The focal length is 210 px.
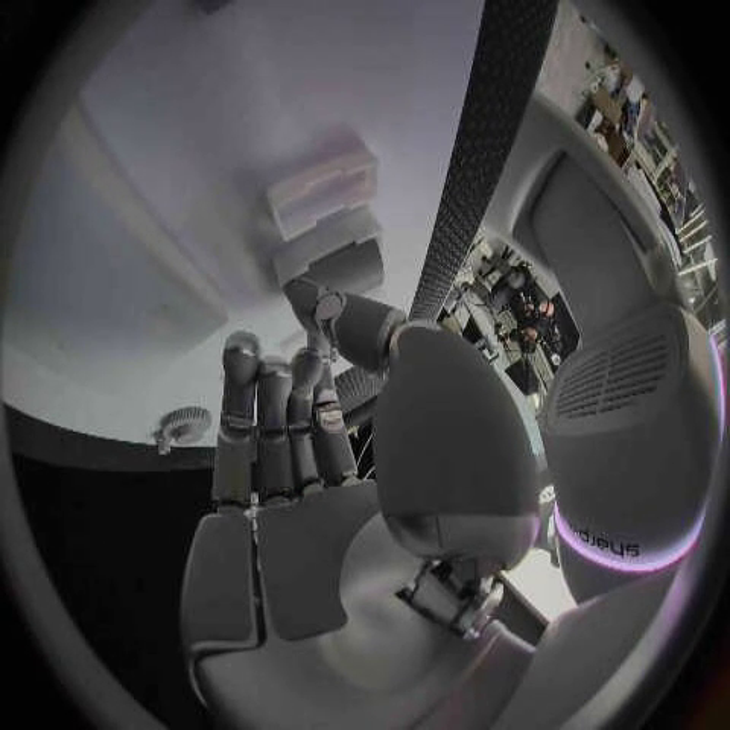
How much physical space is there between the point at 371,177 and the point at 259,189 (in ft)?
0.18

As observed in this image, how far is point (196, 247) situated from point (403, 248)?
0.492 feet

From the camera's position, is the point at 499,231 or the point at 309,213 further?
the point at 499,231

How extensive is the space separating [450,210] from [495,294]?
2490 millimetres

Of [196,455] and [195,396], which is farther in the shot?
[196,455]

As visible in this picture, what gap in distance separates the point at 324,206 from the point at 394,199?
0.05 metres

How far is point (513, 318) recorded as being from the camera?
216.6 centimetres

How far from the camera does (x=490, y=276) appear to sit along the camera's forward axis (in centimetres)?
221.5

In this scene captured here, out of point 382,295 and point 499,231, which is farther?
point 499,231

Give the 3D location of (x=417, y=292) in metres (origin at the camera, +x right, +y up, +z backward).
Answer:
(0.074, 0.074, -0.251)

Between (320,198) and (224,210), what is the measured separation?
47mm

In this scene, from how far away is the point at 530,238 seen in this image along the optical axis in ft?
0.73

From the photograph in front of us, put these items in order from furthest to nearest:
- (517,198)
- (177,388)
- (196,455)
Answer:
(196,455) → (517,198) → (177,388)

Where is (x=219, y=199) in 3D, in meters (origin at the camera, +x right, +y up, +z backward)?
(-0.063, 0.060, -0.068)

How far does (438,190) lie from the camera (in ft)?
0.41

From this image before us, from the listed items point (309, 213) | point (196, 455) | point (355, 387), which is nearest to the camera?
point (309, 213)

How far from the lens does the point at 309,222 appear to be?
9.3 centimetres

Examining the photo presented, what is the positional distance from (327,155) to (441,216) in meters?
0.12

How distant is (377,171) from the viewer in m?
0.10

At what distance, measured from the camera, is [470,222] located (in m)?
0.18

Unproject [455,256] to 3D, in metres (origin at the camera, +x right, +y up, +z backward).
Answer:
(0.119, 0.108, -0.224)

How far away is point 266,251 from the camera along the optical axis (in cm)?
10.4

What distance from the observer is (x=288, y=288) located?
108mm
